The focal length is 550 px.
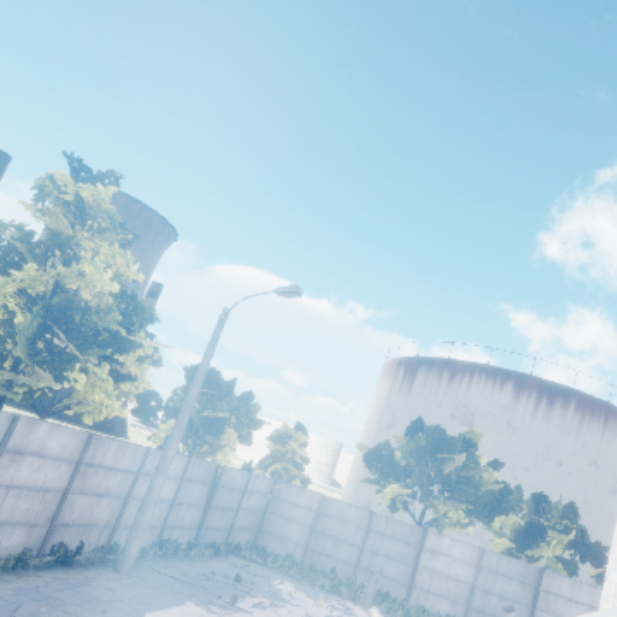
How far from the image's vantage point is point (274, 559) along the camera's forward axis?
25.7 m

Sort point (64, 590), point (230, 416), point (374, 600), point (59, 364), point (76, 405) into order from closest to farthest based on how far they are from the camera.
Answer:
point (64, 590) → point (59, 364) → point (374, 600) → point (76, 405) → point (230, 416)

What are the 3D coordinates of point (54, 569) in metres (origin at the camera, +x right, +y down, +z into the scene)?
(-6.92, 7.30, 15.61)

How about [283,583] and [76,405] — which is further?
[76,405]

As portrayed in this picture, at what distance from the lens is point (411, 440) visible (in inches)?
1144

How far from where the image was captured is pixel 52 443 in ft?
52.5

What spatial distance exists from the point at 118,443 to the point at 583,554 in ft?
83.6

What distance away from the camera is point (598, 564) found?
27.1 metres

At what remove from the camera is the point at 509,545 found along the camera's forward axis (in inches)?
1212

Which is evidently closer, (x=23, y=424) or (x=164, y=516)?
(x=23, y=424)

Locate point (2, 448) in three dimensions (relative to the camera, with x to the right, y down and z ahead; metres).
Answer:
(-7.46, 3.58, 14.42)

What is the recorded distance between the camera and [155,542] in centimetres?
2125

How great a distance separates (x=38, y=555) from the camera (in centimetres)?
1617

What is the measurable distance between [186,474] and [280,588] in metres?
5.86

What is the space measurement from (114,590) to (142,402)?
14.6m

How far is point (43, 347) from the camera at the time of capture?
54.9ft

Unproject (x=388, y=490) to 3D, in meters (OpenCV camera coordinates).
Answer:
(4.42, 9.93, 28.73)

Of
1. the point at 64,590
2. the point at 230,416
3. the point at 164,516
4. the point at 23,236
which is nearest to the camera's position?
the point at 64,590

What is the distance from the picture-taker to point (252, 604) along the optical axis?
57.5 feet

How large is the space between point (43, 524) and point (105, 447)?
2702 mm

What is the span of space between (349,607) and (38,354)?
1484 centimetres

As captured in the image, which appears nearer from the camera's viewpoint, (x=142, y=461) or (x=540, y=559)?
(x=142, y=461)

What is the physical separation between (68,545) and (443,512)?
63.4 feet
